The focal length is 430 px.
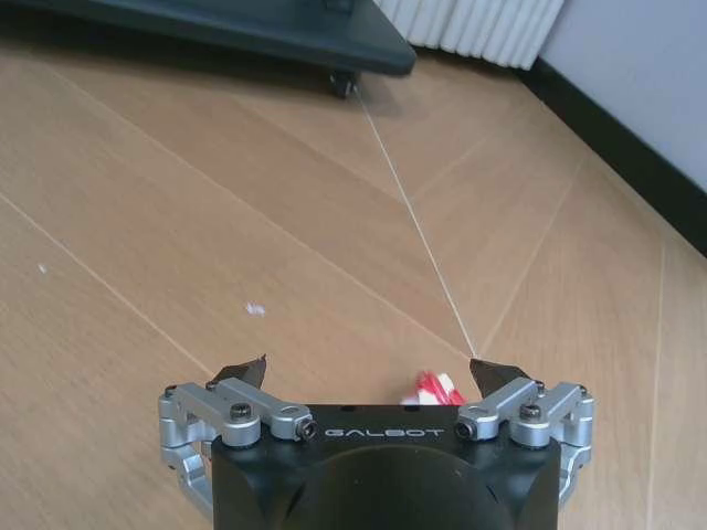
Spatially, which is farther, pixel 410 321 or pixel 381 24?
pixel 381 24

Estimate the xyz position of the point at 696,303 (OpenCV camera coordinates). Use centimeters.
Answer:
(40.8, 4.2, 49.9)

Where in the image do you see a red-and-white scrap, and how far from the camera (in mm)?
(433,389), 279 mm

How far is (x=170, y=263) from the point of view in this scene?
323 mm

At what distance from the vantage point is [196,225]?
0.358 meters

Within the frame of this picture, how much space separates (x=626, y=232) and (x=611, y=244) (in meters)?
0.060

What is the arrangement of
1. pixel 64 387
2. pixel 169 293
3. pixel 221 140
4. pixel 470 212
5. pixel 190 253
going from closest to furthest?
1. pixel 64 387
2. pixel 169 293
3. pixel 190 253
4. pixel 221 140
5. pixel 470 212

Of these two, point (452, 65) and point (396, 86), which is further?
point (452, 65)

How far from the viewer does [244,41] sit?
48.8 centimetres

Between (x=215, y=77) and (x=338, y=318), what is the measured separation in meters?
0.387

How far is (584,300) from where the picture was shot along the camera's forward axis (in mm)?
440

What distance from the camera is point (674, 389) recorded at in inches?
15.18

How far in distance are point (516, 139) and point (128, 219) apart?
0.593 m

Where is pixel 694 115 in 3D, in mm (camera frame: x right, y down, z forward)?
(498, -218, 614)

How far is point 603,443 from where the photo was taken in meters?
0.320

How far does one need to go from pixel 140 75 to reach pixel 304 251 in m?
0.320

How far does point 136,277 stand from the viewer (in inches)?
12.02

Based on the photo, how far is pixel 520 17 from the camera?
81.7 centimetres
